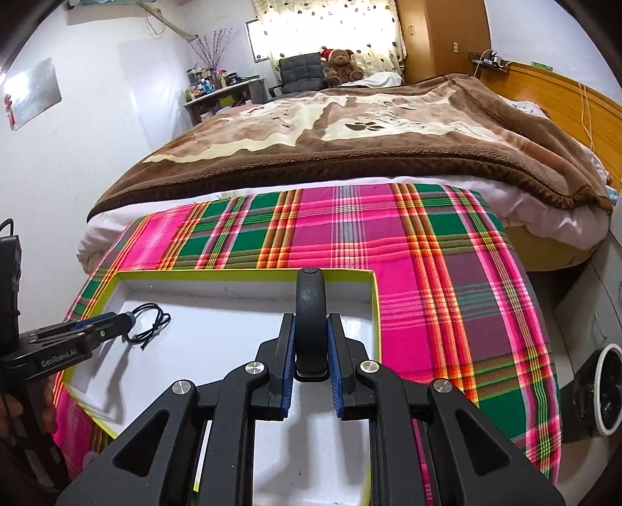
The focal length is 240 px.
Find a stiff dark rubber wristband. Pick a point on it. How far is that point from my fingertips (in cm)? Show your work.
Where the fingertips would meet: pixel (311, 327), depth ≈ 12.9 cm
Stiff dark rubber wristband: pixel (310, 307), depth ≈ 11.9 cm
Ahead = object depth − fingertip depth = 11.9 − 12.9 = -1.0 cm
Right of the fingertips ≈ -0.1 cm
Down from the fingertips ≈ -1.4 cm
Distance = √(ahead² + right² + down²) = √((-1.0)² + (-0.1)² + (-1.4)²) = 1.7 cm
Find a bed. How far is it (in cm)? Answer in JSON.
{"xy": [350, 129], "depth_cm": 67.4}
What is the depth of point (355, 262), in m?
0.205
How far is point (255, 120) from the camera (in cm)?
93.4
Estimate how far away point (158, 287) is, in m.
0.208
